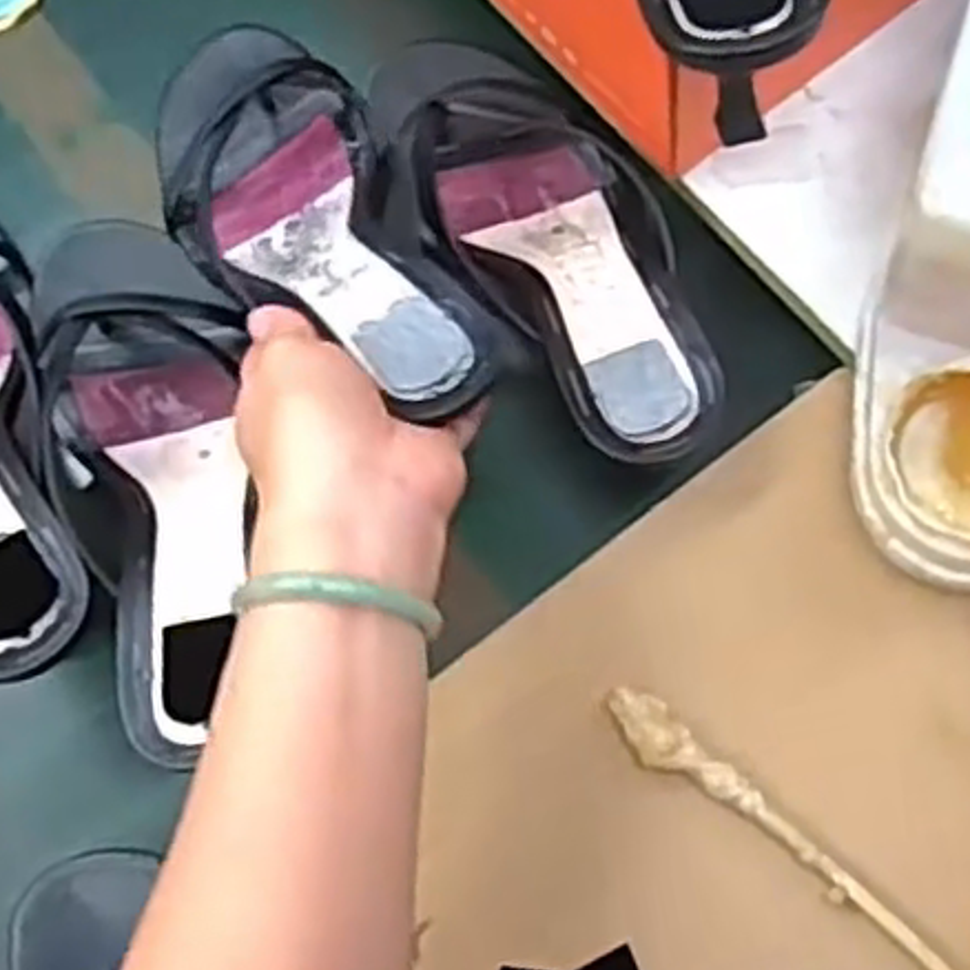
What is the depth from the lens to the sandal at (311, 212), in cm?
53.5
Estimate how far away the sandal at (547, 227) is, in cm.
54.5
